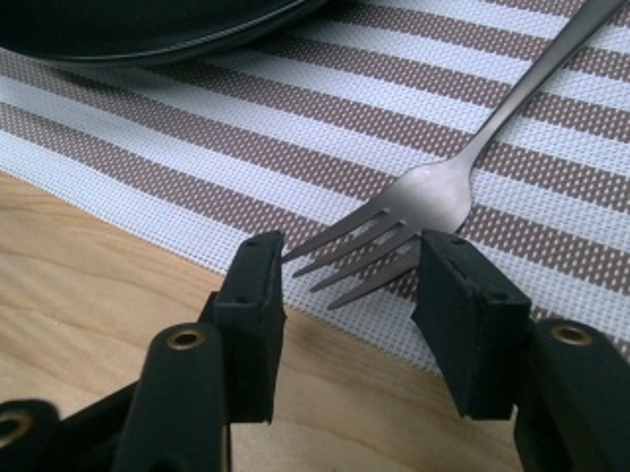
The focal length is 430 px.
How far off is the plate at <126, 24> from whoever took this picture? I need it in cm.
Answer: 16.2 centimeters
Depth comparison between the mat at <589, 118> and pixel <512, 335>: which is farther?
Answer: The mat at <589, 118>
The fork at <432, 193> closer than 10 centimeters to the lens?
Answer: No
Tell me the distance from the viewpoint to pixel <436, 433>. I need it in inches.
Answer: 3.9 inches
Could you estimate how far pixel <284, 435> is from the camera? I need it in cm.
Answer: 10.5 centimeters
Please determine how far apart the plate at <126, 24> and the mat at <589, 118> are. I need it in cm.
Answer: 16.4 centimeters
